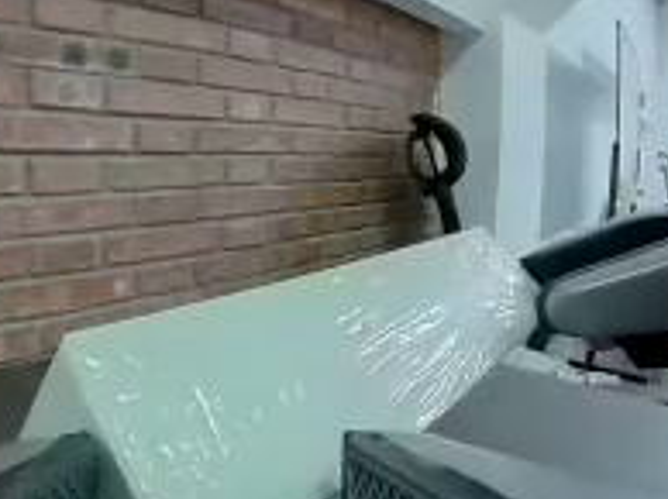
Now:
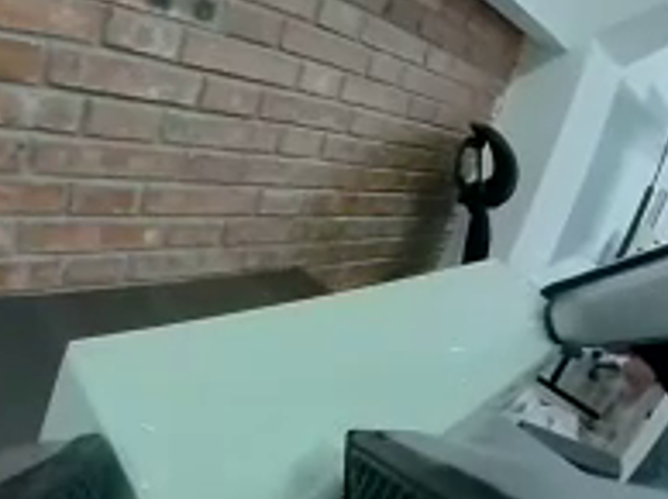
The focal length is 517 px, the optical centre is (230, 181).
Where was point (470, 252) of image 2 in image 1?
[448, 235]
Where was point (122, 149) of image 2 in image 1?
[71, 203]
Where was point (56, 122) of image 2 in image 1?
[1, 185]
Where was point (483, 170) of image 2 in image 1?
[437, 160]
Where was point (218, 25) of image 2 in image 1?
[136, 72]
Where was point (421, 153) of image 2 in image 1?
[373, 160]
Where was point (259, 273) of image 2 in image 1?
hidden
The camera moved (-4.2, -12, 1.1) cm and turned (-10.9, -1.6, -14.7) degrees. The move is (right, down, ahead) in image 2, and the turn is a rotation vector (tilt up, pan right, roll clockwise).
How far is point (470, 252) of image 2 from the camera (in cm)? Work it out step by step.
Same point in image 1: (448, 235)
Lens distortion: too large to triangulate
Depth by eye ~ 103.5 cm
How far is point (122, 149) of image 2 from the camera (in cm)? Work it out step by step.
Same point in image 1: (71, 203)
Lens distortion: small
With the camera's turn undone = (71, 203) rotated by (10.9, 1.6, 14.7) degrees = (96, 65)
Disparity in y = 65 - 149 = -84 px
Pixels from centre = 65 - 181 = -116 px
Depth = (focal length * move down - pixels from centre * move ahead) / disparity = (517 * (-12) - (-116) * 1.1) / (-84) = (-6204 - (-127.6)) / (-84) = -6076.4 / (-84) = 72.3 cm
